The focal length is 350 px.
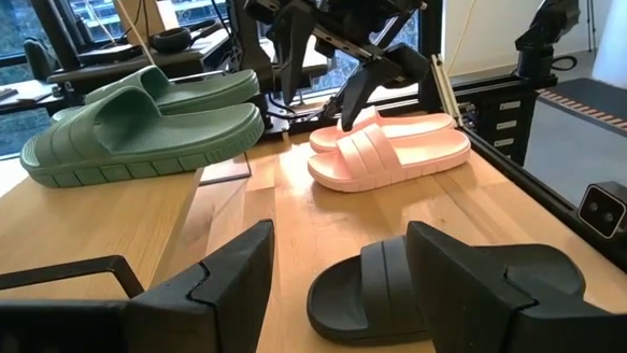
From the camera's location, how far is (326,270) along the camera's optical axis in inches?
13.94

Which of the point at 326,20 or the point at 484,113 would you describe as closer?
the point at 326,20

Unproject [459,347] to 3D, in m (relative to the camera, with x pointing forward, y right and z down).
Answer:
(0.076, 0.032, 0.037)

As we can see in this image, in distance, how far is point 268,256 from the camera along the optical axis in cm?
9.2

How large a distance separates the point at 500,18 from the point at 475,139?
10.312 feet

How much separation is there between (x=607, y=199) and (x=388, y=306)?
0.255 meters

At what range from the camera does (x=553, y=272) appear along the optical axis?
30.5cm

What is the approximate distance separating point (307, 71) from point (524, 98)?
0.577 metres

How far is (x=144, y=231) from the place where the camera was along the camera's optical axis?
0.247m

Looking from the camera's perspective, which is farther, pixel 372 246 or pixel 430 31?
pixel 430 31

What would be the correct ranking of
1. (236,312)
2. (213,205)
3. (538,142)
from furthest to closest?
(538,142)
(213,205)
(236,312)

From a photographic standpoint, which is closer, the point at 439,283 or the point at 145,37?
the point at 439,283

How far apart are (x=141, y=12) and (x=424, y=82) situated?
94.4 cm

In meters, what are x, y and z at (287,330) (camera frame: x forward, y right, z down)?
(0.333, -0.025, 0.148)

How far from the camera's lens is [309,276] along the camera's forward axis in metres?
0.391

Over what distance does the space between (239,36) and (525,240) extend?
1.748ft

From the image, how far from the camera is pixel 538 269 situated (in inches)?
12.29

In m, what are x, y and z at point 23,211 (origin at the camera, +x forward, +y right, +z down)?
(0.298, -0.254, 0.030)

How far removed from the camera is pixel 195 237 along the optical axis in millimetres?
485

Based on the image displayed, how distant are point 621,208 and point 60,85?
1359mm

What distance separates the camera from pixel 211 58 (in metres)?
1.074

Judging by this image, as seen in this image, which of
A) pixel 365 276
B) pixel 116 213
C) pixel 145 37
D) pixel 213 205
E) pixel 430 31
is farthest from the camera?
pixel 145 37

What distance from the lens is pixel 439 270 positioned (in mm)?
84
